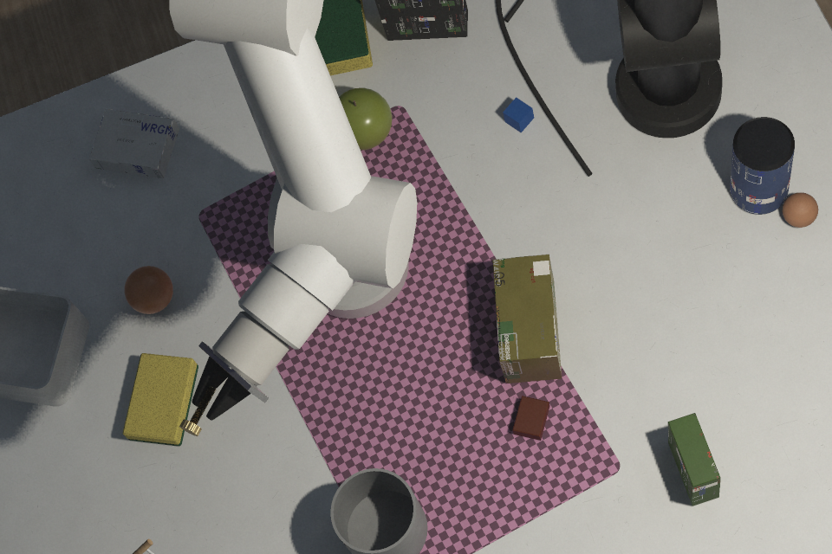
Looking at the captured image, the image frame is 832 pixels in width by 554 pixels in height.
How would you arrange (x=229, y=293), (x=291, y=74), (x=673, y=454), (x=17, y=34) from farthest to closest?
(x=17, y=34) → (x=229, y=293) → (x=673, y=454) → (x=291, y=74)

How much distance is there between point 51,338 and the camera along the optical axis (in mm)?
1947

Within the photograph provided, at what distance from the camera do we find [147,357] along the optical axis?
1.895 meters

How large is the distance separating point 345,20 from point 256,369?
0.667 m

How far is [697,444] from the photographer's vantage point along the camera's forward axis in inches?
67.05

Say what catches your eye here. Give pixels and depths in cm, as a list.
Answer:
- ball [800, 209]: 183.0 cm
- box [693, 459]: 169.8 cm

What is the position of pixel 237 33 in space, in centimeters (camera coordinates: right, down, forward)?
(-15.3, -20.9, 140.2)

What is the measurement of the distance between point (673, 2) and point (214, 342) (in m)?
0.661

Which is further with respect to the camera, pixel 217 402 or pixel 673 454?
pixel 673 454

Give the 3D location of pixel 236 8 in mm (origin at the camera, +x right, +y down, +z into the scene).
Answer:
(-152, -228, 1384)

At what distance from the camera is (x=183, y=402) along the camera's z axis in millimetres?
1868

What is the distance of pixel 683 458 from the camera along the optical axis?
1700 millimetres

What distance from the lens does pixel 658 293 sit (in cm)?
185.8

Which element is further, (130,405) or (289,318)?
(130,405)

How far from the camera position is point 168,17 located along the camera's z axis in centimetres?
282.0

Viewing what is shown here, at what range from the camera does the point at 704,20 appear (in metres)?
1.756

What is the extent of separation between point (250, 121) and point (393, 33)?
20.7 centimetres
